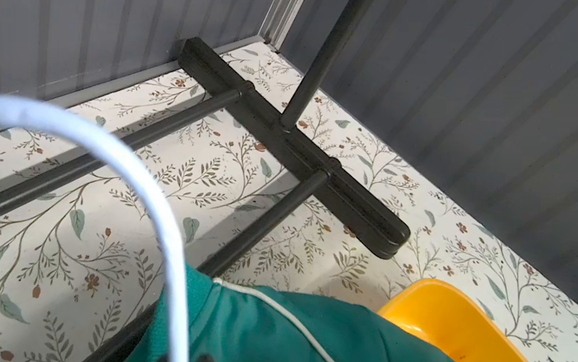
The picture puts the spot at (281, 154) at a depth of 0.554 meters.
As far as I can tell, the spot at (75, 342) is 0.299 meters from the camera.
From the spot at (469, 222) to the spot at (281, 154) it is 0.298 meters.
